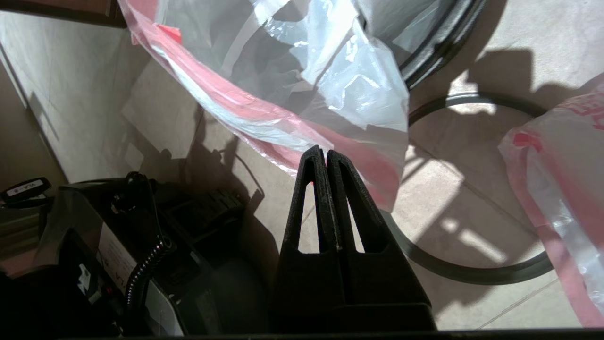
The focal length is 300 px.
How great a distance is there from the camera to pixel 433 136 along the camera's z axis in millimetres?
403

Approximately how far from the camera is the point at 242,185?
22.90 inches

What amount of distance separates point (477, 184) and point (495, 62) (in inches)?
5.84

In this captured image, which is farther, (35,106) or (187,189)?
(35,106)

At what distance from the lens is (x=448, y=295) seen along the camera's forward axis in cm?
43.6

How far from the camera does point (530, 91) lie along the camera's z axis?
343 mm

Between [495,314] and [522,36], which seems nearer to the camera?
[522,36]

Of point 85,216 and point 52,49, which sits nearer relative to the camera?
point 85,216

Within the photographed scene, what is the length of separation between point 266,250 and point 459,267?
340 mm

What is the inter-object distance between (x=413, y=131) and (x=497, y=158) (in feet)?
0.348

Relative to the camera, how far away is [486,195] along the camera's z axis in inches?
15.11

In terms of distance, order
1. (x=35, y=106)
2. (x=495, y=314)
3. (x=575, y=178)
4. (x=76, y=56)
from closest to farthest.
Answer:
(x=575, y=178), (x=495, y=314), (x=76, y=56), (x=35, y=106)

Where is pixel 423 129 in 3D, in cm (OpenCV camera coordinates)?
(16.1, -5.5, 40.8)

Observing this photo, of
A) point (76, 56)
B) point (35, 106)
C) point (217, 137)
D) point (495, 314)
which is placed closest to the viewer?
point (495, 314)

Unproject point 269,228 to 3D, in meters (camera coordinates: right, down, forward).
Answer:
(-0.064, 0.110, 0.578)

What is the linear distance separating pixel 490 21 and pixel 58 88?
1095mm

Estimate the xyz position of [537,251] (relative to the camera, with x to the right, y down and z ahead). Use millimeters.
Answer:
(285, 99, 366)

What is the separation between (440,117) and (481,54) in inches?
3.30

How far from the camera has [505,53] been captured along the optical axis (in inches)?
13.63

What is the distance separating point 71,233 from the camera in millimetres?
503

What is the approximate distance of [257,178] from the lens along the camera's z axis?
1.833 ft

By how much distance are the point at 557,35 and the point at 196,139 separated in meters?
0.574

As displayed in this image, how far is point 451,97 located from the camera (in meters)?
0.384
